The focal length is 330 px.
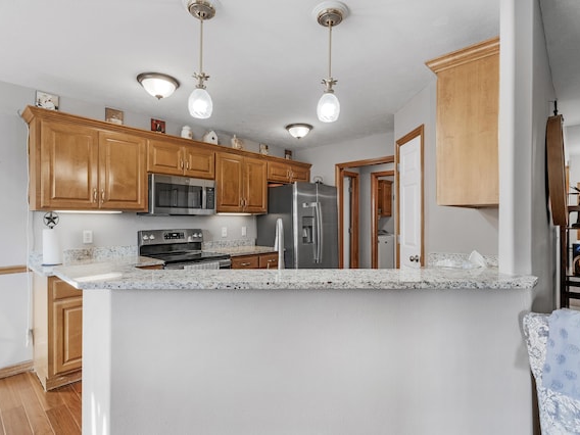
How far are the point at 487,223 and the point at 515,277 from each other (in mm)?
1181

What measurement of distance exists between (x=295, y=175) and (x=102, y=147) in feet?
8.52

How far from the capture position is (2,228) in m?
2.67

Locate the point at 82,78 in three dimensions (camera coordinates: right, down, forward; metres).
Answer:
(-1.66, -1.12, 2.59)

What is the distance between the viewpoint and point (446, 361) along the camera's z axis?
4.39ft

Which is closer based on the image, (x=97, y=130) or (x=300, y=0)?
(x=300, y=0)

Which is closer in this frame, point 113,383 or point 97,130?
point 113,383

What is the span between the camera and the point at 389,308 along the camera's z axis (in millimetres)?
1332

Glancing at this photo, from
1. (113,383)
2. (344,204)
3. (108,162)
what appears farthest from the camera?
(344,204)

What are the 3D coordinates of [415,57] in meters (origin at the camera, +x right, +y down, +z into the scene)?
(0.87, -1.12, 2.32)

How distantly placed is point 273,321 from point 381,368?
48 centimetres

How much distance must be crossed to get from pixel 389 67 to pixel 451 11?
0.66 meters

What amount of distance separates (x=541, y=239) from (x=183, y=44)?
7.72ft

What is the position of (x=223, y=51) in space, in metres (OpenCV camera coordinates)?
(-0.45, -1.12, 2.21)

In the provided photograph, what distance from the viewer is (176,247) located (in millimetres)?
3734

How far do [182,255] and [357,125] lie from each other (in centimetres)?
252

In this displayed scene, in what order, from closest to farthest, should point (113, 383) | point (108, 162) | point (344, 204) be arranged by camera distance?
point (113, 383)
point (108, 162)
point (344, 204)

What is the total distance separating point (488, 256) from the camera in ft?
7.76

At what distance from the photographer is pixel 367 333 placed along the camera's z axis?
1.33 m

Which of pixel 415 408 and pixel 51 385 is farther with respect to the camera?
pixel 51 385

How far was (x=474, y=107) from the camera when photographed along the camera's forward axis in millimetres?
1757

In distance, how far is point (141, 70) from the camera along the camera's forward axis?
247 centimetres

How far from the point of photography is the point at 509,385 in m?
1.32
